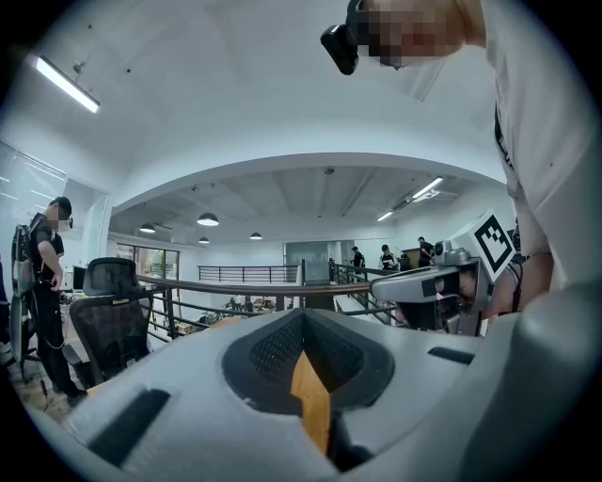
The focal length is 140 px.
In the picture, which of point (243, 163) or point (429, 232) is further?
point (429, 232)

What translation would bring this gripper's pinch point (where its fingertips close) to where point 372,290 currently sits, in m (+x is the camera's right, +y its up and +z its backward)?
(0.078, -0.009, -0.051)

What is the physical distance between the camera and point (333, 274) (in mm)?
6637

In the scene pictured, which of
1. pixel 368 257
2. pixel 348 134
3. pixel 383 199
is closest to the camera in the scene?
pixel 348 134

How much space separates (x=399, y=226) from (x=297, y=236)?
206.81 inches

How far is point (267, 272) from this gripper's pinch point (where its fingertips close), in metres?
6.979

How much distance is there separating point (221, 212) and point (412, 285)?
6855mm

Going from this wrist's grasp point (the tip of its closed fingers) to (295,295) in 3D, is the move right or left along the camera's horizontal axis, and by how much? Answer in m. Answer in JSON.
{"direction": "left", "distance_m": 0.062}

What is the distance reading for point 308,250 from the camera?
682.3 centimetres

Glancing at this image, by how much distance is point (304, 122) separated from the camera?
123.4 centimetres

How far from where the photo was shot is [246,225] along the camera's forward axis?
6525 mm

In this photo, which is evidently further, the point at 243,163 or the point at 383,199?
the point at 383,199

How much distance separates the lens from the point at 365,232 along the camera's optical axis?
640.1 cm

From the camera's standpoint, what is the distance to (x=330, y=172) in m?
2.722

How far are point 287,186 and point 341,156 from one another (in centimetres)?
349.1

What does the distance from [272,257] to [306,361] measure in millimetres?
6163

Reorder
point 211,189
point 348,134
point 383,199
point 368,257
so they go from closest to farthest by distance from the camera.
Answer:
point 348,134 < point 211,189 < point 383,199 < point 368,257

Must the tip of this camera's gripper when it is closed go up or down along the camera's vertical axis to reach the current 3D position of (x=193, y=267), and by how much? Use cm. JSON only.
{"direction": "down", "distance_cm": 138.2}

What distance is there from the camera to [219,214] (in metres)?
5.880

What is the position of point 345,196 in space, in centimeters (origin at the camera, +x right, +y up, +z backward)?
(163.9, 169.2, -515.3)

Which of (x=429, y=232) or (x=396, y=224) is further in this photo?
(x=396, y=224)

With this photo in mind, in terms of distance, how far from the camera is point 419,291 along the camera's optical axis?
13.1cm

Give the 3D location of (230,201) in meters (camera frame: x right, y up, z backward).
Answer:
(-2.757, 1.492, -5.029)

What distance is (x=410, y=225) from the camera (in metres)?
6.033

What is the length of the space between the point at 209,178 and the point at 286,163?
0.925 m

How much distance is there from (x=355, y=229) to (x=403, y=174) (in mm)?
3314

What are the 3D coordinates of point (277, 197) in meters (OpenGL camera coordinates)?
(-0.945, 1.606, -5.071)
